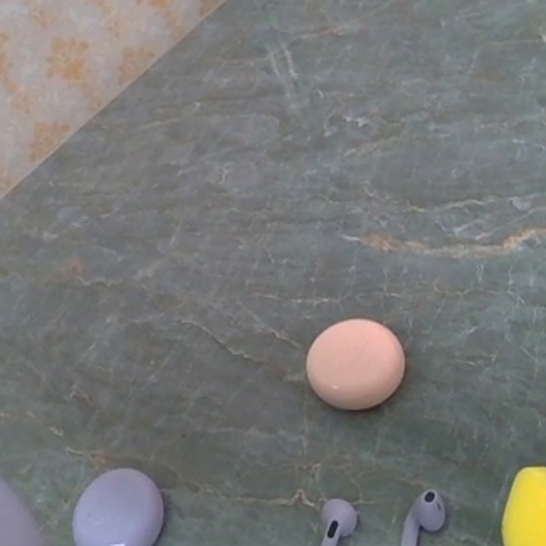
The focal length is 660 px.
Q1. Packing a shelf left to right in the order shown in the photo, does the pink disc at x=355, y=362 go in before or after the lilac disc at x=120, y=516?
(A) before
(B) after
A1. B

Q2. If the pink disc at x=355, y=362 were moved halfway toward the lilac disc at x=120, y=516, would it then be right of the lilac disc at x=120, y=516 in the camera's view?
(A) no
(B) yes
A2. B

